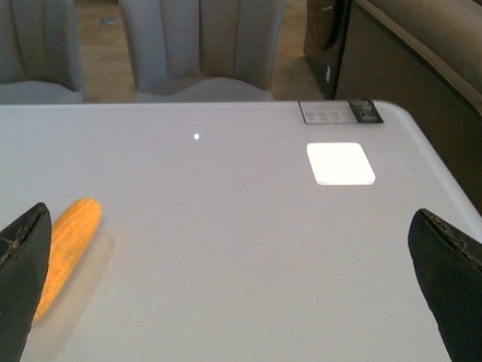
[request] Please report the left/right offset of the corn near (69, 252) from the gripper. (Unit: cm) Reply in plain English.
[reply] The lateral move that lines the hand up with the corn near (69, 252) is 14.4 centimetres left.
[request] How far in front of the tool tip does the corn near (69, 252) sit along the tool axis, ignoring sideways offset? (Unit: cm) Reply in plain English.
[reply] Only counting the approach direction, the corn near (69, 252) is forward of the fingertip plane by 26.3 centimetres.
